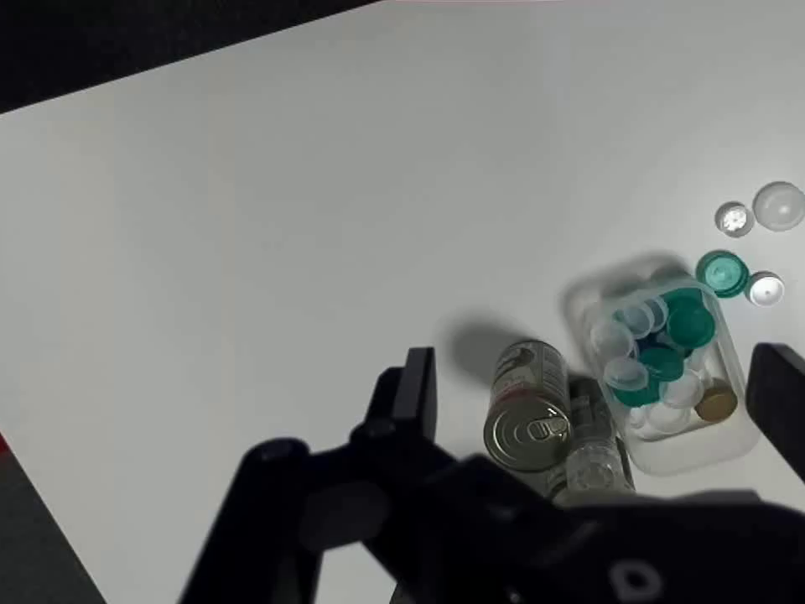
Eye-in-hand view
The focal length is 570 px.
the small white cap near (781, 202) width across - 4.4 cm
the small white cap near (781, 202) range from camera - 48.4 cm
